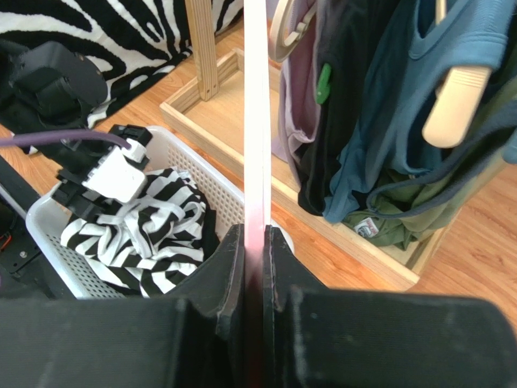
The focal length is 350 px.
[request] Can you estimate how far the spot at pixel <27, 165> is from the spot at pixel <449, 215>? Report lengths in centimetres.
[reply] 75.0 centimetres
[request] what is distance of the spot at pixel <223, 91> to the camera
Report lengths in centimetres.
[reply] 78.5 centimetres
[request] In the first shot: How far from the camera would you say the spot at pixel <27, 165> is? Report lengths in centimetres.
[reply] 68.7 centimetres
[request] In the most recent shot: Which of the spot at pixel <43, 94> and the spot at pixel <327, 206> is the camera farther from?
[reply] the spot at pixel <327, 206>
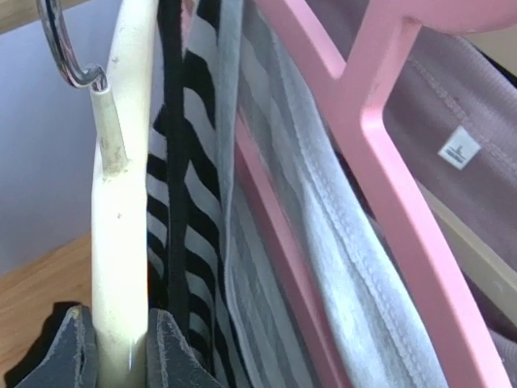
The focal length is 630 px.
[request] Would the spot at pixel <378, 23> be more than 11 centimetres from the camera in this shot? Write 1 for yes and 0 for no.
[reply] 1
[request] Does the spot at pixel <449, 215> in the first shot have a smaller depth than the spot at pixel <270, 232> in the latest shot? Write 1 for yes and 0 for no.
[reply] 0
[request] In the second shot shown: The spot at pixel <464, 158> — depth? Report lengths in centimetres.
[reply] 27.0 centimetres
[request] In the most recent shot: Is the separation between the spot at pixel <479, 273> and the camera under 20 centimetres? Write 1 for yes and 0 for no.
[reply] 0
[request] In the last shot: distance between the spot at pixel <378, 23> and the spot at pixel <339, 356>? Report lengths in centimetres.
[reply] 12.8 centimetres
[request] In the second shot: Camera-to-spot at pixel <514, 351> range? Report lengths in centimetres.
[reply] 28.0 centimetres
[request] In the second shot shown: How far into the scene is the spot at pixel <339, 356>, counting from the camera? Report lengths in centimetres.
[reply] 24.8 centimetres
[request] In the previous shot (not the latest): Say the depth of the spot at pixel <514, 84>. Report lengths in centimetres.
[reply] 22.7 centimetres
